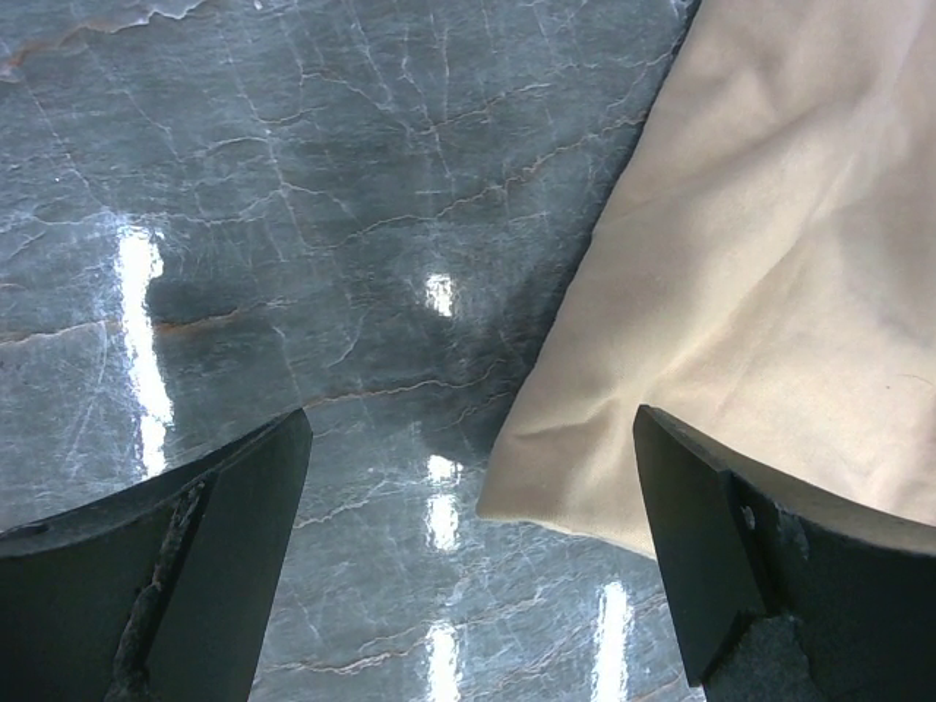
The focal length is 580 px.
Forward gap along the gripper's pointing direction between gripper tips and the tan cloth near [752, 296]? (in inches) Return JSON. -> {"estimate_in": 1.7}
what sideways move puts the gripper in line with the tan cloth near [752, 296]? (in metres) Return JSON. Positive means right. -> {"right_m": 0.087}
